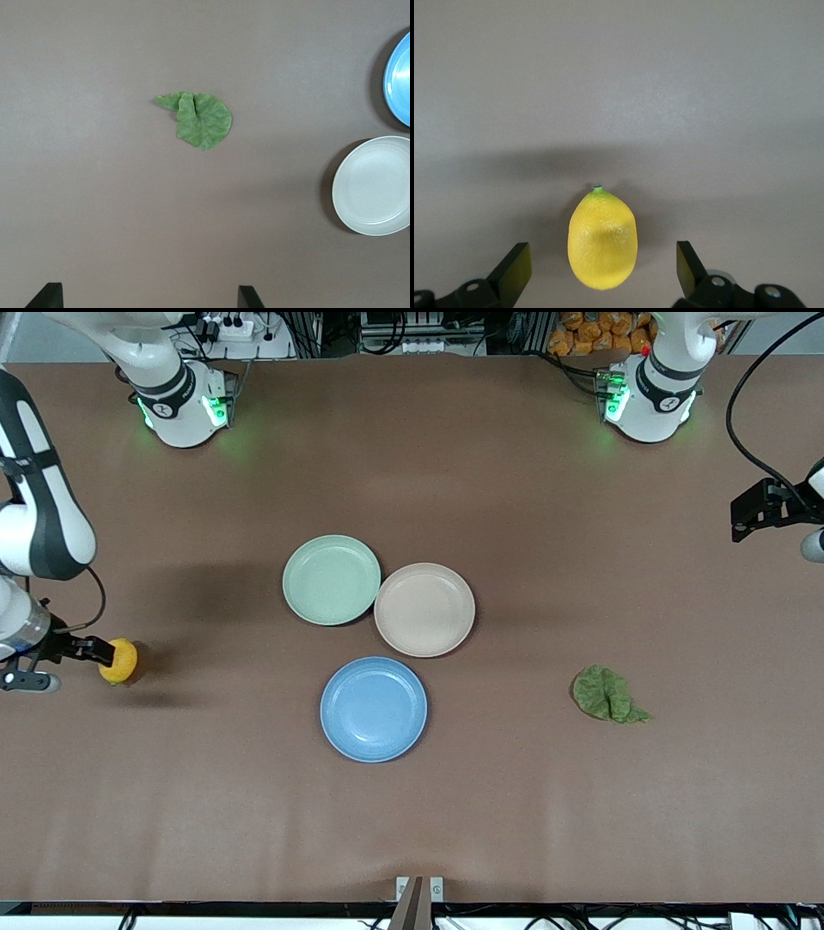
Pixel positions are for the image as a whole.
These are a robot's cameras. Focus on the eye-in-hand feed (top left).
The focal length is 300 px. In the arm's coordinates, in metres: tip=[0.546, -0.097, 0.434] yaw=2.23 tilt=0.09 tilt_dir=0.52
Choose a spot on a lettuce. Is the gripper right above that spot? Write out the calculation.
Lettuce: at (198, 120)
Going straight down, the gripper lands at: (167, 180)
Offset right in the image ≈ 0.061 m
Offset up in the image ≈ 0.117 m
Image right, in the arm's axes = (cos(yaw), sin(yaw)) = (cos(2.23), sin(2.23)) = (-0.612, 0.790)
Image up, in the arm's axes = (-sin(yaw), cos(yaw)) = (-0.790, -0.612)
Move = offset right × image right + offset up × image up = 0.061 × (-0.612, 0.790) + 0.117 × (-0.790, -0.612) = (-0.130, -0.023) m
Goal = tip + move = (0.546, -0.097) + (-0.130, -0.023) = (0.416, -0.120) m
Distance to move = √((-0.130)² + (-0.023)²) = 0.132 m
Lined up (within 0.02 m)? 0.132 ≥ 0.02, so no
